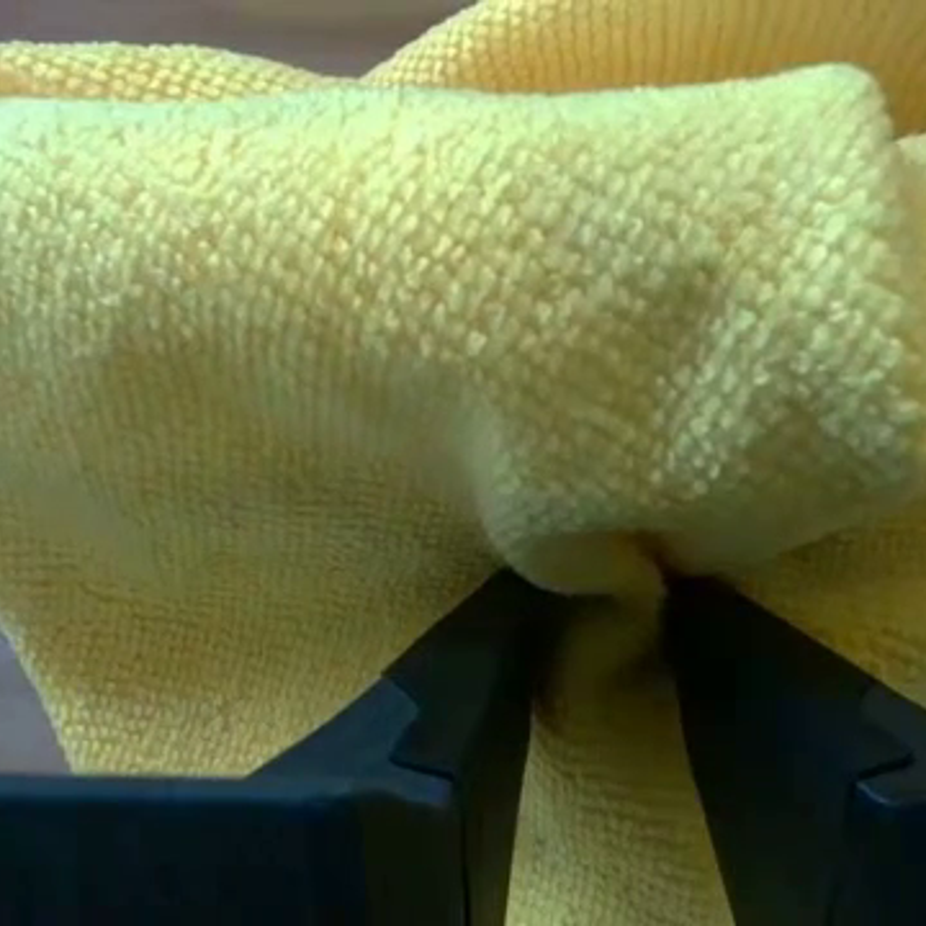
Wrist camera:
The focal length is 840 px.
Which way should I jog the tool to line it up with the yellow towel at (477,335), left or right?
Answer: left
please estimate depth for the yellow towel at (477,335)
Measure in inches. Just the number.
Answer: 3.0
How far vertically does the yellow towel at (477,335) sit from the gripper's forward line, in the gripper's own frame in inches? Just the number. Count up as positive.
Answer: 1.6
